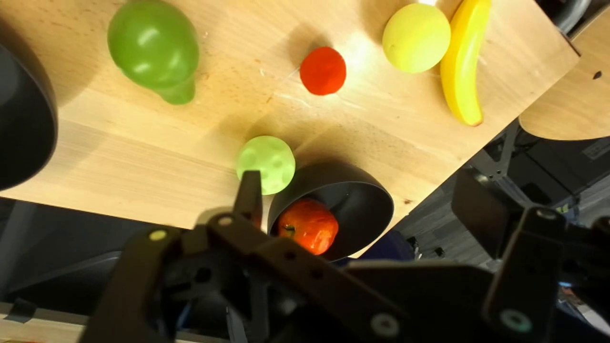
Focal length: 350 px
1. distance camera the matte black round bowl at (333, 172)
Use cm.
About 41.3 centimeters
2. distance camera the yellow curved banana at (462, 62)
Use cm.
About 35.9 centimeters
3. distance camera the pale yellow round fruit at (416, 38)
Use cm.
About 31.2 centimeters
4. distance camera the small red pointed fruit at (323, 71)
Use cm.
About 32.1 centimeters
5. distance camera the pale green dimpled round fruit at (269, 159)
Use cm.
About 36.4 centimeters
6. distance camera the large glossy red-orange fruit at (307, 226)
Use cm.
About 44.7 centimeters
